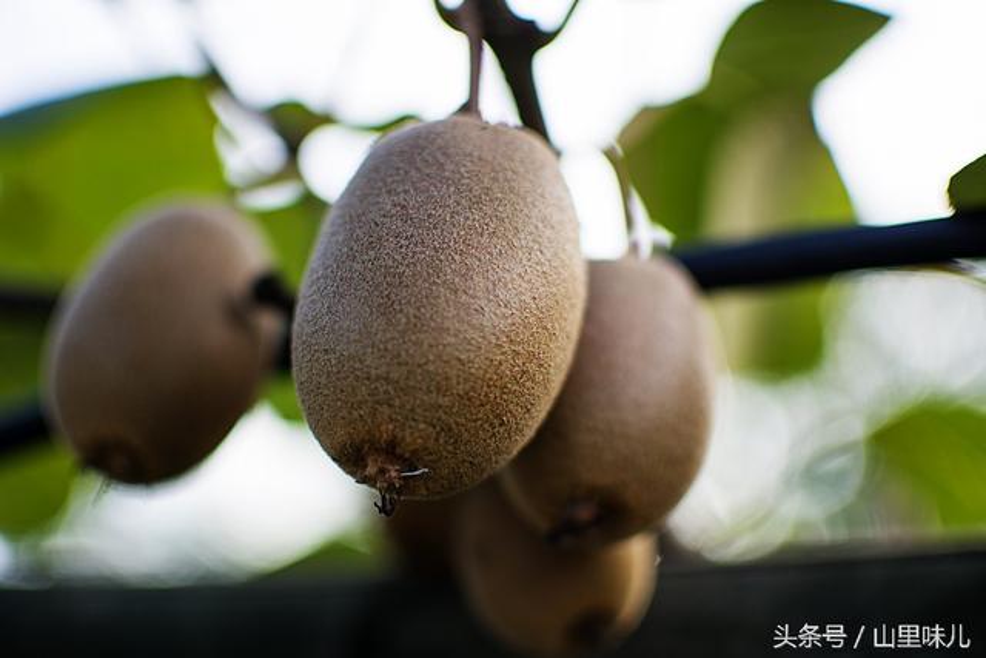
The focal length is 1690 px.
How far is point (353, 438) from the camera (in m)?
0.294
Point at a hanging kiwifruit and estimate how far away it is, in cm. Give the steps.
Pixel: (441, 307)
Edge pixels: (385, 510), (490, 125)
Size in the image = √((490 - 385)² + (510 - 125)²) = 399 px
Actual size ≈ 7.0 cm
Depth = focal length · actual size / size in the image = 1690 · 7.0 / 399 = 29.6 cm
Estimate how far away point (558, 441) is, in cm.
32.6
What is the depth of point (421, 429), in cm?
29.2
